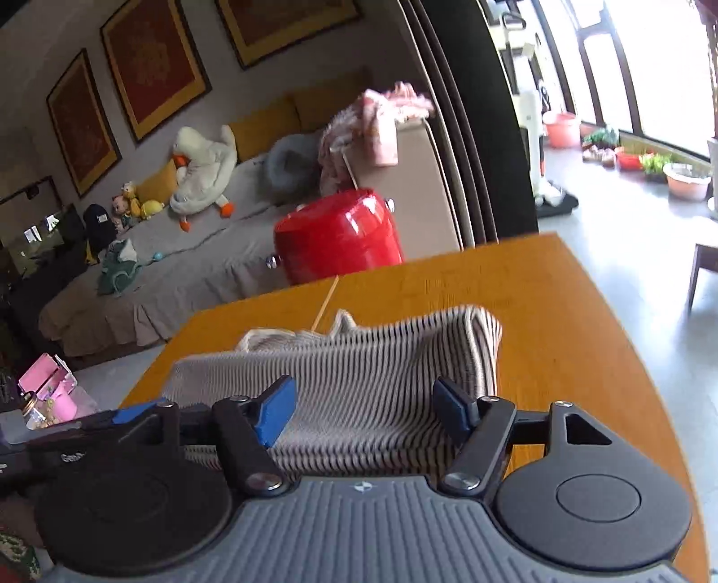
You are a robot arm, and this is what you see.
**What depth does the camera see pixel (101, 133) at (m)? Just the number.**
1.59

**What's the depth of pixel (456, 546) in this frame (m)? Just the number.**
0.04

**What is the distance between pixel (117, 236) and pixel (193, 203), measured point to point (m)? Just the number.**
0.97

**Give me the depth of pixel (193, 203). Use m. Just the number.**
1.51

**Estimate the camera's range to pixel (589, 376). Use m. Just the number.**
0.17

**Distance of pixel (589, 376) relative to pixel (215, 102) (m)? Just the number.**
1.99

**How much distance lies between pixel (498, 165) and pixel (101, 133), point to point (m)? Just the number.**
2.52

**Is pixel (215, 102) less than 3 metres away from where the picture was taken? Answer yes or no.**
yes

